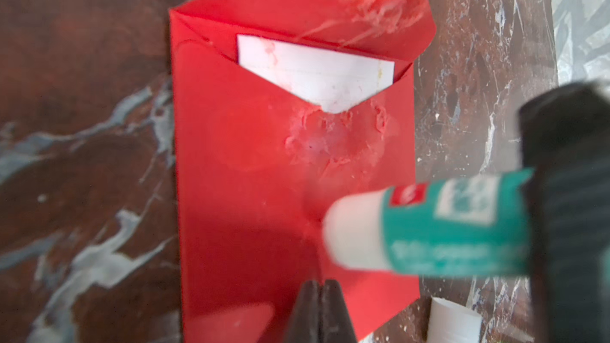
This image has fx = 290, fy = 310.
Suppose the red envelope and the white cap at x=454, y=335 traded spots. Would the red envelope then be farther from the camera than the white cap at x=454, y=335? yes
In a left-right mirrored copy of the photo, which side of the red envelope is the white cap at x=454, y=335 on, right or left? left
A sideways reach starts at the white cap at x=454, y=335 and ends at the red envelope. Which image direction is that, right or left? left
With two side-by-side cameras at this spot, which would have the smaller pixel offset between views: the red envelope or the white cap at x=454, y=335? the white cap
